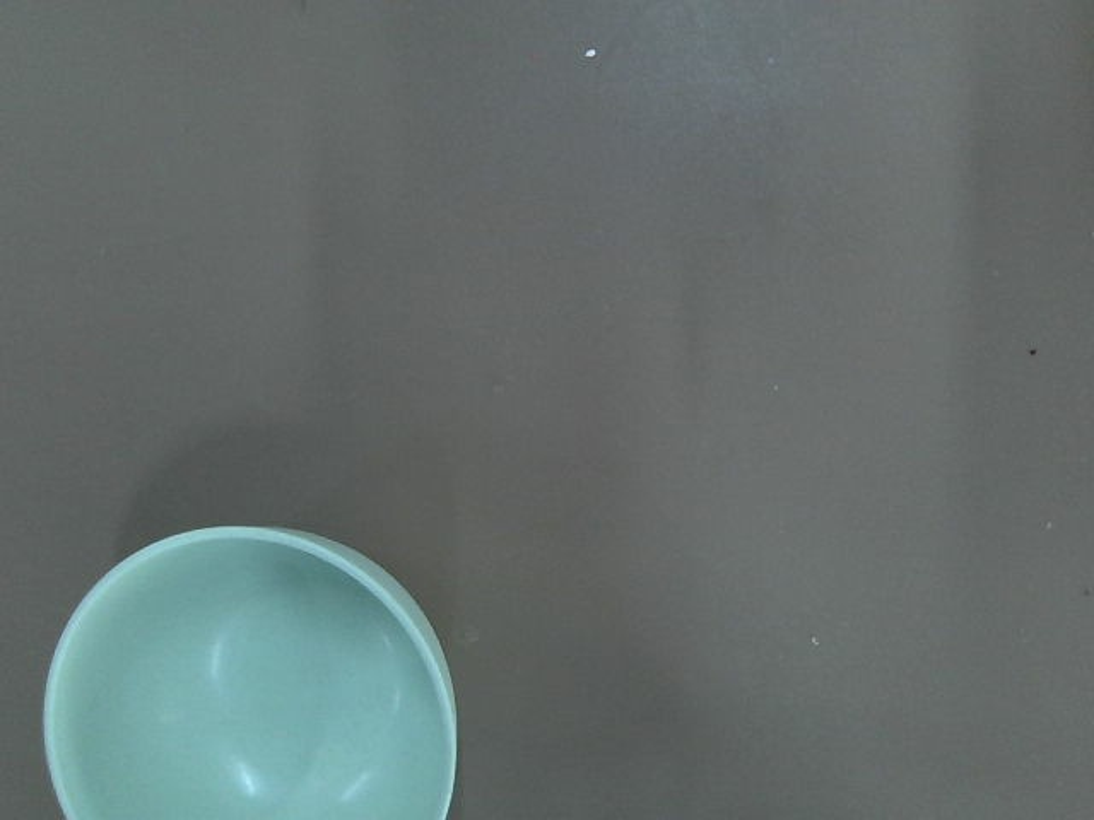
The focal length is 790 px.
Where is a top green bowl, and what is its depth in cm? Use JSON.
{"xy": [245, 673], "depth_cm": 30.3}
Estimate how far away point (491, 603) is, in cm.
29.4
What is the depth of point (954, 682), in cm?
27.9
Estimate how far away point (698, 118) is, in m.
0.28
